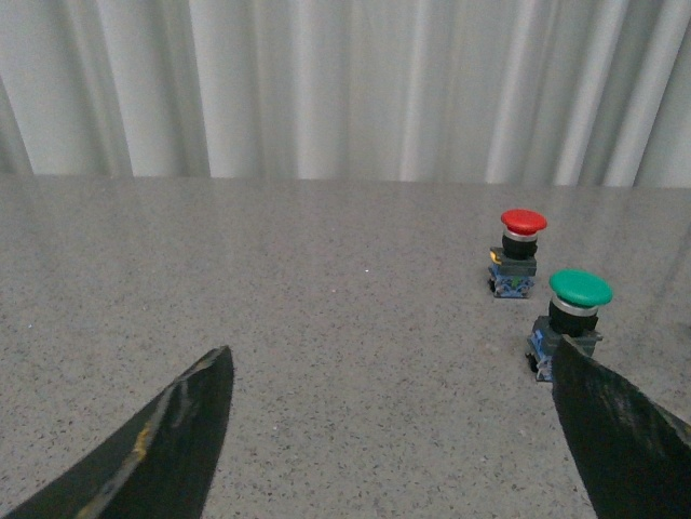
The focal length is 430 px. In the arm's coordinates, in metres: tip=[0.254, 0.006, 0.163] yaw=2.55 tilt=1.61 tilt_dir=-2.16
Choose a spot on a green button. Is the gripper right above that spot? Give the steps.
Green button: pixel (577, 287)
Where the gripper would land: below the picture
Error right in the picture ≈ 0.140 m
Error up in the picture ≈ 0.153 m
Picture right, in the arm's axes = (cos(yaw), sin(yaw)) = (cos(2.55), sin(2.55)) = (-0.830, 0.558)
Picture up, in the arm's axes = (-sin(yaw), cos(yaw)) = (-0.558, -0.830)
Move = error right × picture right + error up × picture up = 0.140 × (-0.830, 0.558) + 0.153 × (-0.558, -0.830) = (-0.202, -0.049) m
New position = tip + move = (0.254, 0.006) + (-0.202, -0.049) = (0.052, -0.043) m
Length of the move = √((-0.202)² + (-0.049)²) = 0.208 m
Lined up (within 0.02 m)? 0.208 ≥ 0.02, so no
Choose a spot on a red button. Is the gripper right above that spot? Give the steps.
Red button: pixel (524, 222)
Where the gripper would land: below the picture
Error right in the picture ≈ 0.146 m
Error up in the picture ≈ 0.258 m
Picture right, in the arm's axes = (cos(yaw), sin(yaw)) = (cos(2.55), sin(2.55)) = (-0.830, 0.558)
Picture up, in the arm's axes = (-sin(yaw), cos(yaw)) = (-0.558, -0.830)
Move = error right × picture right + error up × picture up = 0.146 × (-0.830, 0.558) + 0.258 × (-0.558, -0.830) = (-0.265, -0.133) m
New position = tip + move = (0.254, 0.006) + (-0.265, -0.133) = (-0.011, -0.127) m
Length of the move = √((-0.265)² + (-0.133)²) = 0.297 m
Lined up (within 0.02 m)? 0.297 ≥ 0.02, so no
